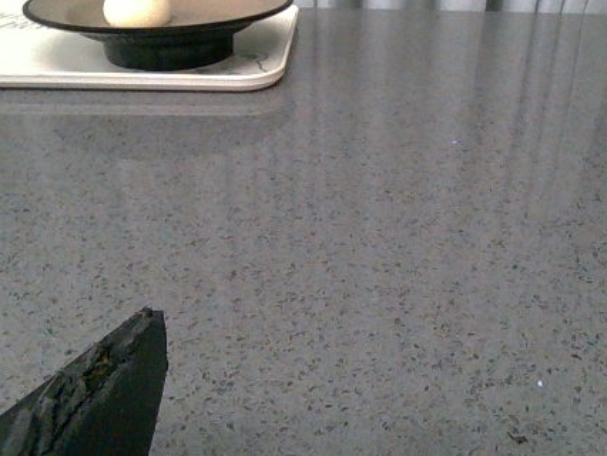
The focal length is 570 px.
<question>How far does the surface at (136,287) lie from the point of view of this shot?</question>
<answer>24.2 cm</answer>
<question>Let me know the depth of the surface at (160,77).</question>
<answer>43.0 cm</answer>
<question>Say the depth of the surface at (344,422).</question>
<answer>18.3 cm</answer>
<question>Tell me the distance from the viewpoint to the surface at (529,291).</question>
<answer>23.5 cm</answer>
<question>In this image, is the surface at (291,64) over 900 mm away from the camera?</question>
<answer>nope</answer>
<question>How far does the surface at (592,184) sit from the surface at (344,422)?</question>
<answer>21.7 cm</answer>
